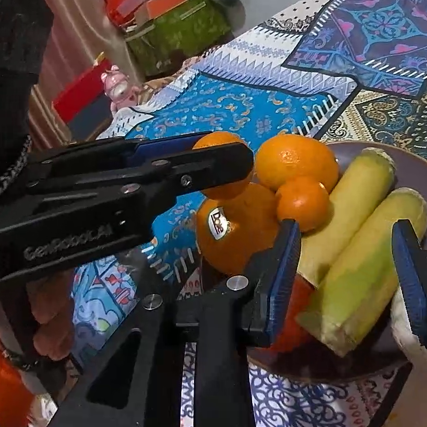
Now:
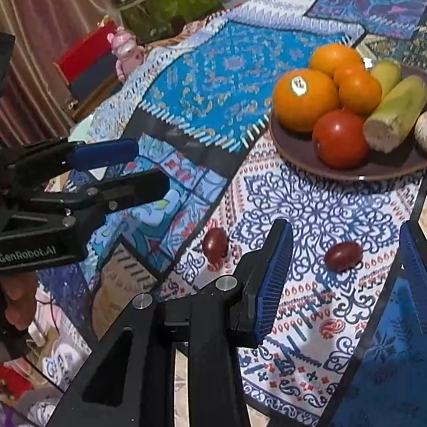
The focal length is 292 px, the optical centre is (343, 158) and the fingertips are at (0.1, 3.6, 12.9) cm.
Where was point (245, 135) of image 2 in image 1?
[179, 262]
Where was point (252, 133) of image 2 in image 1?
[186, 262]
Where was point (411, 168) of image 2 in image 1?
[378, 370]
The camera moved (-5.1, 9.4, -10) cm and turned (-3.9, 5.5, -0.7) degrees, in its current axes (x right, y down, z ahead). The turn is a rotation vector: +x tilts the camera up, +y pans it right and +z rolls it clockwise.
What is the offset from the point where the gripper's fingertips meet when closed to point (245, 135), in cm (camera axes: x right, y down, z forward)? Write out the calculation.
In image 1: (179, 262)
Lens distortion: too large to triangulate
Depth ≈ 28.8 cm
Right of the camera ≈ -10.1 cm
Down from the camera ≈ -2.4 cm
From the fingertips = (right, down, depth) - fingertips = (-10.1, -2.4, 28.8) - (0.1, 3.6, 12.9) = (-10.2, -6.0, 15.9) cm
Between the fingers? no
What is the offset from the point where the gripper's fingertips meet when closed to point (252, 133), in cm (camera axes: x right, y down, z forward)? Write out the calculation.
In image 1: (186, 262)
Lens distortion: too large to triangulate
Depth ≈ 28.9 cm
Right of the camera ≈ -9.4 cm
Down from the camera ≈ -2.5 cm
From the fingertips = (right, down, depth) - fingertips = (-9.4, -2.5, 28.9) - (0.1, 3.6, 12.9) = (-9.5, -6.1, 16.0) cm
Between the fingers? no
